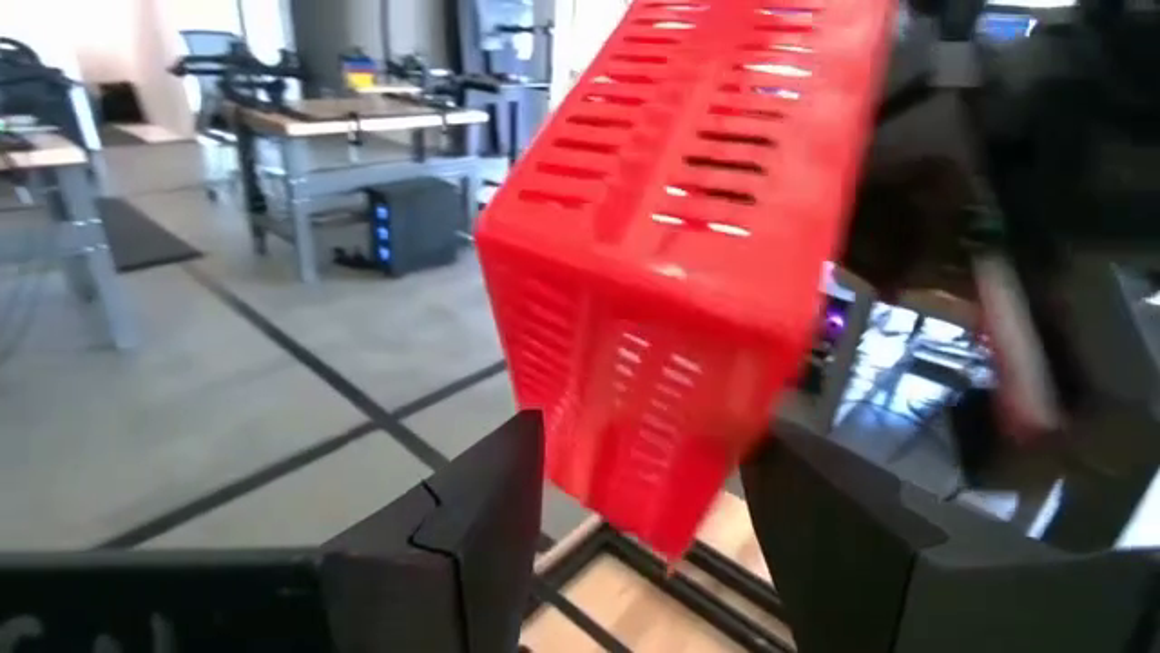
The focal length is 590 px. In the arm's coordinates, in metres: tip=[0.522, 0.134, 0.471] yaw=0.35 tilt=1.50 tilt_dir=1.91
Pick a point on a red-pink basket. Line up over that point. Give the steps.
Red-pink basket: at (689, 272)
Going straight down, the gripper lands at: (639, 434)
Offset right in the image ≈ 0.000 m
Offset up in the image ≈ -0.016 m, after correcting for the viewing angle (in raw pixels, the point is above the landing spot)
Image right, in the arm's axes = (cos(yaw), sin(yaw)) = (cos(0.35), sin(0.35)) = (0.939, 0.343)
Image up, in the arm's axes = (-sin(yaw), cos(yaw)) = (-0.343, 0.939)
Move = offset right · image right + offset up · image up = 0.000 · (0.939, 0.343) + (-0.016) · (-0.343, 0.939) = (0.005, -0.015) m
Goal = tip + move = (0.522, 0.134) + (0.005, -0.015) = (0.527, 0.119) m
Distance to move = √(0.005² + (-0.015)²) = 0.016 m
Already lined up (within 0.02 m)? 0.016 < 0.02, so yes
